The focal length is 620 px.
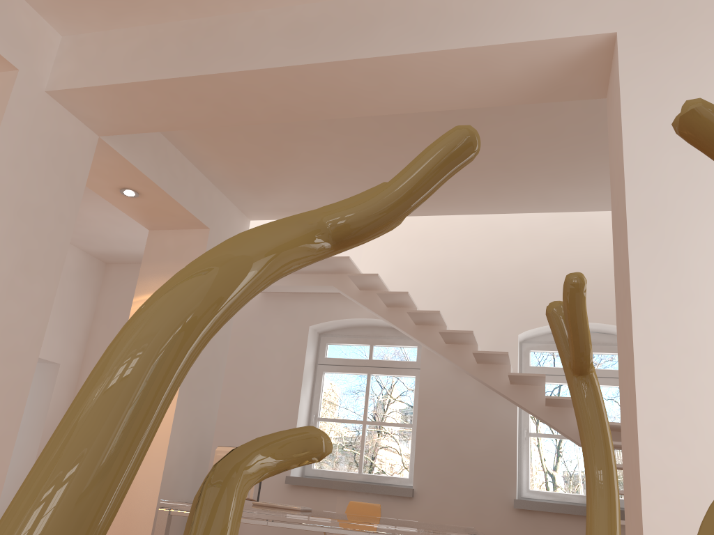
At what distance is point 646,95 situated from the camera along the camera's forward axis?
2621 millimetres

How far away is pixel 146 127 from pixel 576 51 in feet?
8.51

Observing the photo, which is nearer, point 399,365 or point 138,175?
point 138,175

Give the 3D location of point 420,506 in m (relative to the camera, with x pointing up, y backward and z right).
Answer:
(-2.33, -6.02, 0.61)

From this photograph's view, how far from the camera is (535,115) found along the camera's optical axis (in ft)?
13.4

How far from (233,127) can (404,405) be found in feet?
16.8

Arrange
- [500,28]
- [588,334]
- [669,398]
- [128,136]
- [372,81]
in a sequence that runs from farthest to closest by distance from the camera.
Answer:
[128,136]
[372,81]
[500,28]
[669,398]
[588,334]

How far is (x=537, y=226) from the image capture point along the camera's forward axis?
6.69 m

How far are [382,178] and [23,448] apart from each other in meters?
5.27

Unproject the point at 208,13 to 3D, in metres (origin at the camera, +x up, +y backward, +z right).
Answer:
(1.43, -3.49, -0.84)

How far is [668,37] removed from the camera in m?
2.69

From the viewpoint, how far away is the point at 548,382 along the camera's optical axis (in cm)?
642

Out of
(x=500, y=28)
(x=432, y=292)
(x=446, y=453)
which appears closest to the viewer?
(x=500, y=28)

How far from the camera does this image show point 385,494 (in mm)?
6149

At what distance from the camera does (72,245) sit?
7517 millimetres

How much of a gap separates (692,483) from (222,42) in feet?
9.93

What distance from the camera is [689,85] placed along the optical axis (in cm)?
259

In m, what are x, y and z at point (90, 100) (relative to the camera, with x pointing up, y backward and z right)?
(1.00, -3.72, -1.60)

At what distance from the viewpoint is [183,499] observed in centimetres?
507

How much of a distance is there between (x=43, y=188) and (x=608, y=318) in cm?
512

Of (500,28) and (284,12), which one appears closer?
(500,28)

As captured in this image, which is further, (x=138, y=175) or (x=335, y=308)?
(x=335, y=308)

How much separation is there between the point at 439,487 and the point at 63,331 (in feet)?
15.5
